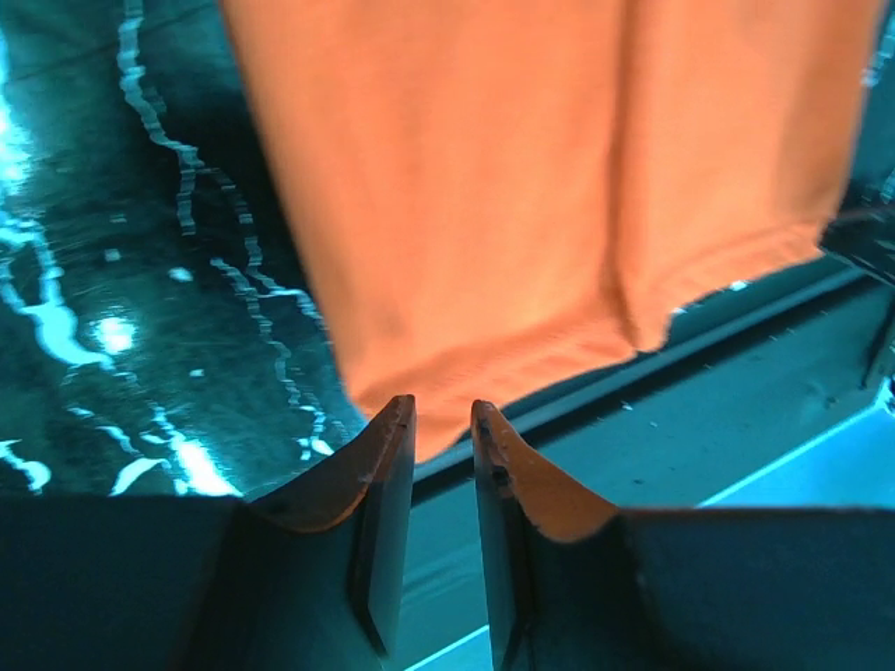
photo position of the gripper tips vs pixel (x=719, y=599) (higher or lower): higher
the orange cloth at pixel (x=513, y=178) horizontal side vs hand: right
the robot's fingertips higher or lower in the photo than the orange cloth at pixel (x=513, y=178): lower
